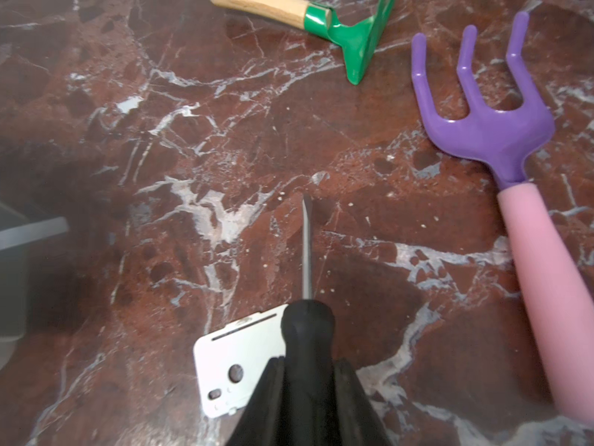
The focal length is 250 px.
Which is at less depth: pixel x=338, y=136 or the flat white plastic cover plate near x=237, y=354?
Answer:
the flat white plastic cover plate near x=237, y=354
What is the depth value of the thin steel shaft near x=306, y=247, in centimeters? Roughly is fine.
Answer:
14 centimeters
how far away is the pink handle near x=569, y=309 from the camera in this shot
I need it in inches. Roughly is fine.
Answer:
4 inches
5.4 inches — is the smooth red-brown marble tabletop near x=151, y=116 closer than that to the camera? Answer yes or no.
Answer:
no
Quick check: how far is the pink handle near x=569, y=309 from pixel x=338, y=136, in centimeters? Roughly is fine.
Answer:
15 centimeters
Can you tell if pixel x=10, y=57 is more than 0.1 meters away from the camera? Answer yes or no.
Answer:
yes
